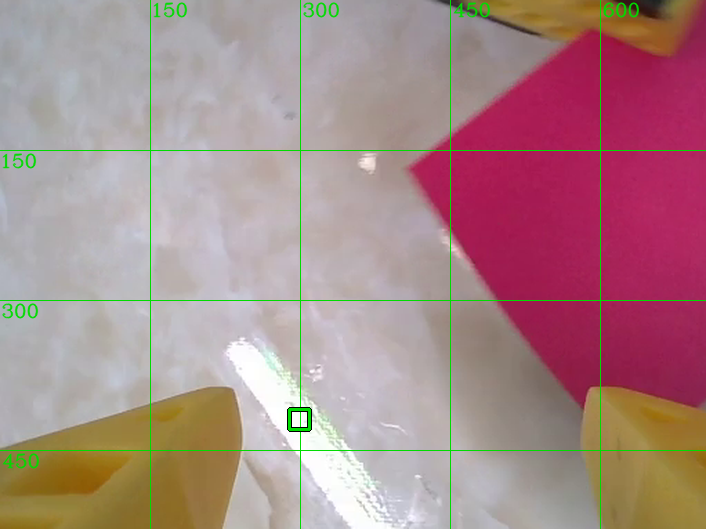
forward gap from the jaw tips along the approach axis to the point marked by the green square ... 0.059 metres
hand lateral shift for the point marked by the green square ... left: 0.036 metres
